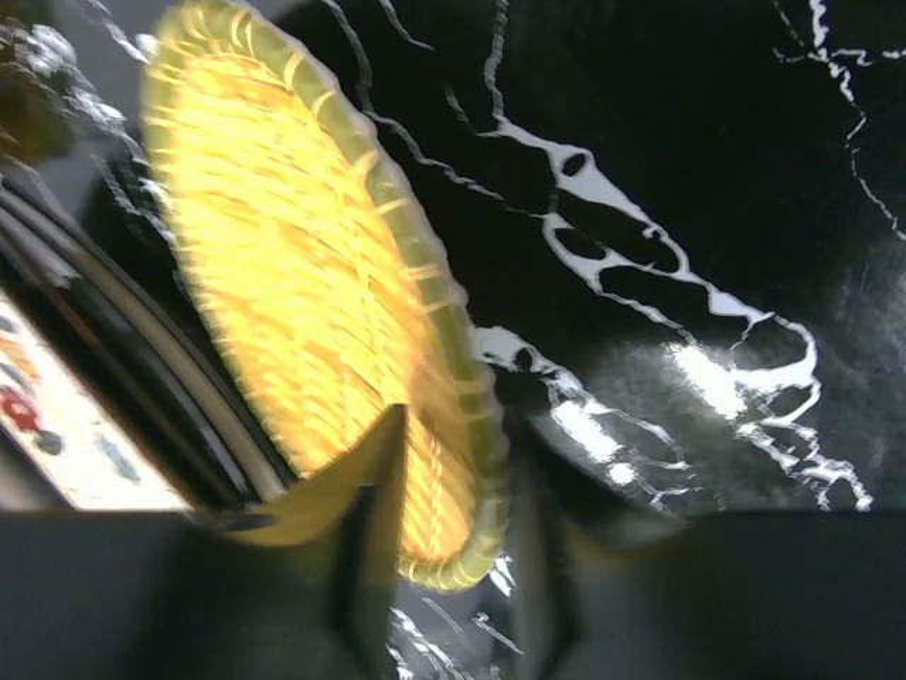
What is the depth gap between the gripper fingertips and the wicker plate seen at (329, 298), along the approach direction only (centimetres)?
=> Around 4.5 centimetres to go.
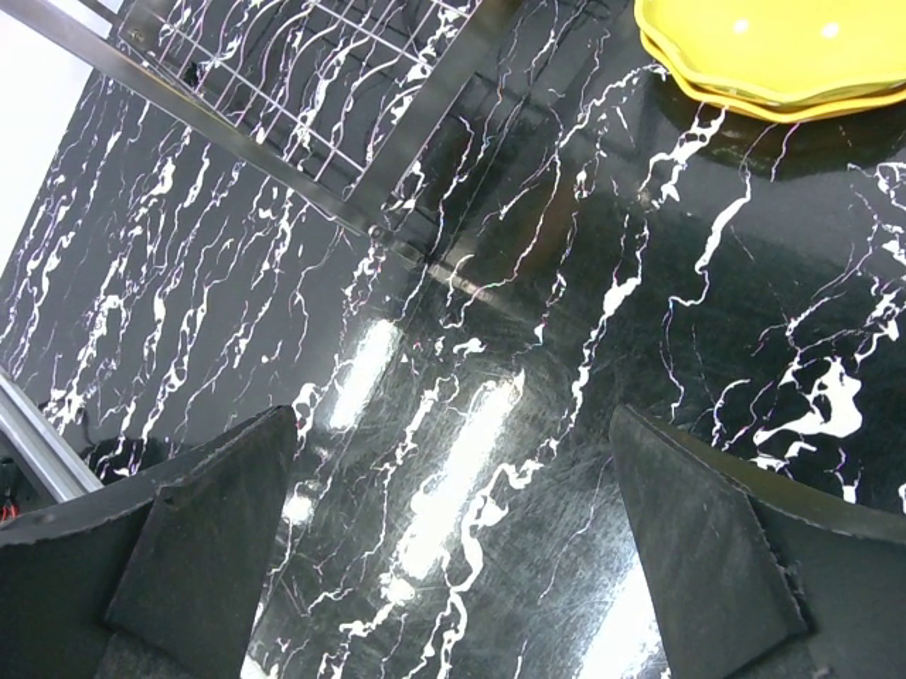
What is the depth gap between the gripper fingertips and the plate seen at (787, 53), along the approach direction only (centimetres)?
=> Around 22.0 centimetres to go.
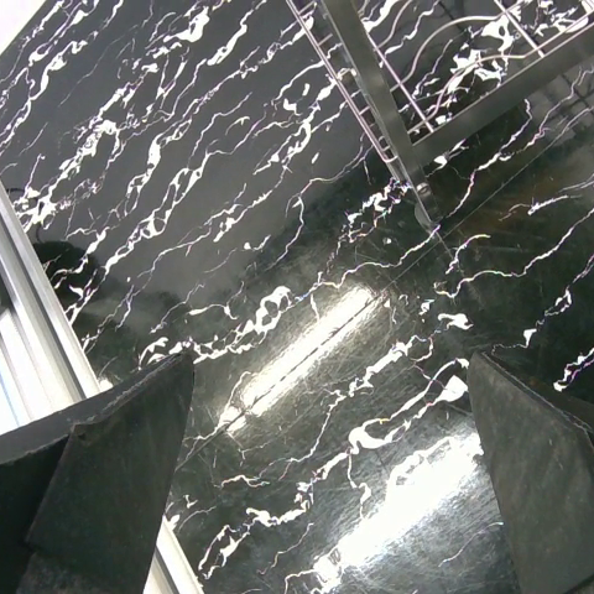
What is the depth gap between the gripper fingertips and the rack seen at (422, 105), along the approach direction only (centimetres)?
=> Around 28.7 centimetres to go.
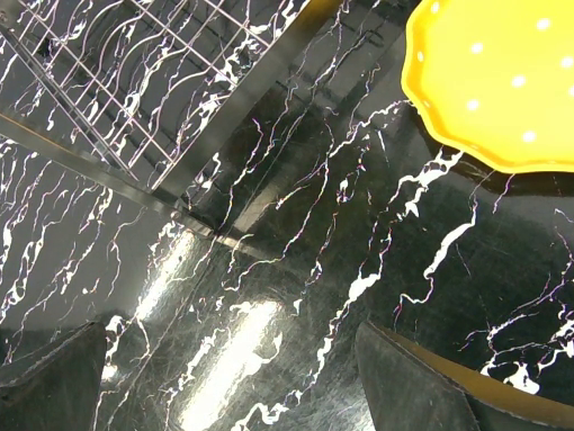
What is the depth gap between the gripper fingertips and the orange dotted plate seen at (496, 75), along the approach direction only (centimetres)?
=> Around 22.5 centimetres to go.
